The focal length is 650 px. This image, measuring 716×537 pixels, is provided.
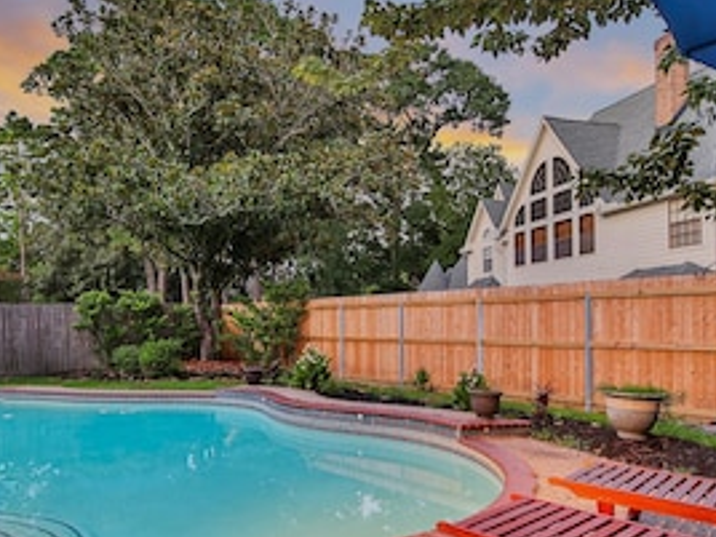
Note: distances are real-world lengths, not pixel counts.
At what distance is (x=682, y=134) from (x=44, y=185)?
15.5 m

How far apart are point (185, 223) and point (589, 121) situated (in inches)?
580

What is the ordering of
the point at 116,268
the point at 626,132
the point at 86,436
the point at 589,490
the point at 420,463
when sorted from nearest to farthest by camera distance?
the point at 589,490 → the point at 420,463 → the point at 86,436 → the point at 626,132 → the point at 116,268

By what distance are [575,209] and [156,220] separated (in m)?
12.8

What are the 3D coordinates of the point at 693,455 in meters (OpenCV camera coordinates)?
(3.47, 2.00, 6.87)

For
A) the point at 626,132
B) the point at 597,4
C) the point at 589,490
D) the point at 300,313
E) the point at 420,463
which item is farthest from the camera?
the point at 626,132

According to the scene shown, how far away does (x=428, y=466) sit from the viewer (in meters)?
8.03

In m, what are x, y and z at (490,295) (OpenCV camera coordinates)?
(2.24, 0.55, 11.52)

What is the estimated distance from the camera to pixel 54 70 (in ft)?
59.8

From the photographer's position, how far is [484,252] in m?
28.0

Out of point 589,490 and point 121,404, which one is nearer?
point 589,490

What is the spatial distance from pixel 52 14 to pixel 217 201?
7.06 meters

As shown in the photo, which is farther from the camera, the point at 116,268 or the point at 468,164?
the point at 468,164

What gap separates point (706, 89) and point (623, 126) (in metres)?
16.8

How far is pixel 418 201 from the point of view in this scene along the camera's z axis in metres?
33.4

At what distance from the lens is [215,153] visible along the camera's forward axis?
60.0ft

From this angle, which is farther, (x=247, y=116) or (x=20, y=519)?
(x=247, y=116)

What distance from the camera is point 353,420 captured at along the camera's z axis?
32.7 feet

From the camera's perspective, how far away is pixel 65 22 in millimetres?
18103

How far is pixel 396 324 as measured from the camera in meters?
13.4

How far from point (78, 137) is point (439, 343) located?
1230cm

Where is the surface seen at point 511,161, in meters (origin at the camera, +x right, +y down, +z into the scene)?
(7.65, -5.15, 34.72)

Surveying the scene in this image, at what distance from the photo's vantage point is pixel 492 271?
2722 centimetres
